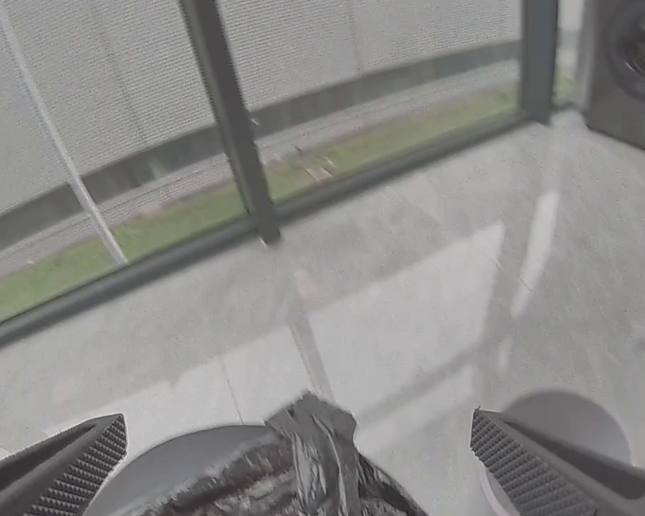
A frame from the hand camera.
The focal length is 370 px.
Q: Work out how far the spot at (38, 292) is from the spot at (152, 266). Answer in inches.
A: 17.9 inches or so.
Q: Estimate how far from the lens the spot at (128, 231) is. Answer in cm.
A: The spot at (128, 231) sits about 113.9 centimetres away.
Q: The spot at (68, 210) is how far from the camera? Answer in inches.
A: Around 39.3 inches.
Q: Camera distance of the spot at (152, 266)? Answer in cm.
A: Around 117.7 centimetres.
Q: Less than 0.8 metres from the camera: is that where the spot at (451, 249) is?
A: No
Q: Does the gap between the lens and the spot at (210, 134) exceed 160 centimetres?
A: No
